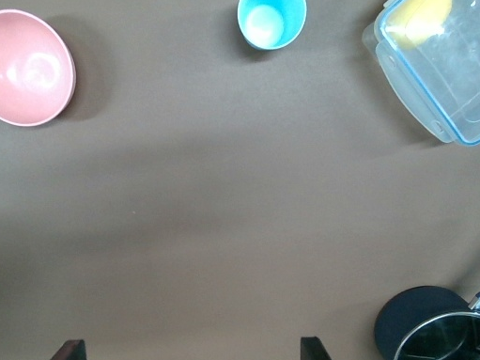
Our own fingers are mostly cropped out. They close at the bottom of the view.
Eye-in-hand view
Q: Please estimate how far the single blue cup lies ahead of the gripper tips along its pointing axis. Use cm.
A: approximately 33.7 cm
Q: how much left or right till im lined up with the single blue cup
Use cm.
A: 8.1 cm right
